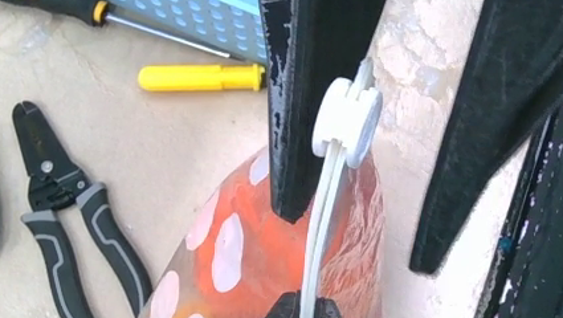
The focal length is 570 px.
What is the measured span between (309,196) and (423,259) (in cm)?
3.3

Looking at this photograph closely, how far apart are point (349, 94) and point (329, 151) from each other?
1.2 cm

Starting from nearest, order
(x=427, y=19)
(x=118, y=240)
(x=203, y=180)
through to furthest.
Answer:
1. (x=118, y=240)
2. (x=203, y=180)
3. (x=427, y=19)

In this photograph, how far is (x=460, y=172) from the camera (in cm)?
11.0

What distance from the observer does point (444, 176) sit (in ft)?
0.37

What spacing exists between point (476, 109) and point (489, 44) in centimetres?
1.2

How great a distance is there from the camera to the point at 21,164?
397mm

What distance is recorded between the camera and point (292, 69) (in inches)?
4.80

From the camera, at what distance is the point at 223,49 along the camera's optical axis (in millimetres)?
418

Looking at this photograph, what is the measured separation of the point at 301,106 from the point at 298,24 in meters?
0.02

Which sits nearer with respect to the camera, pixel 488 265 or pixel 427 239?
pixel 427 239

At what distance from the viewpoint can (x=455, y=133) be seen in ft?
0.35

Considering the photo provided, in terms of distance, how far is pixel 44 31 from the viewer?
426mm

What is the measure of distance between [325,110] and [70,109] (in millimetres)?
328

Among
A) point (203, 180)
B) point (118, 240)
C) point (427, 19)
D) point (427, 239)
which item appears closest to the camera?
point (427, 239)

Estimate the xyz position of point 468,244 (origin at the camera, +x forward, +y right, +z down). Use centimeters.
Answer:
(38.9, 13.2, 6.0)

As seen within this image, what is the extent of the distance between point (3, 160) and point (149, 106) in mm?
101

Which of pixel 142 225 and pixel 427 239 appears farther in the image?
pixel 142 225

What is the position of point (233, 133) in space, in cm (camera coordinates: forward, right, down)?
(40.7, -3.2, -1.7)

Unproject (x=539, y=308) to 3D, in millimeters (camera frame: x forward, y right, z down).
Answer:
(372, 179, 103)

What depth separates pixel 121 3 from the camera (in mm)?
421

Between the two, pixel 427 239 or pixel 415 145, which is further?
pixel 415 145

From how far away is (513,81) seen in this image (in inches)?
3.93
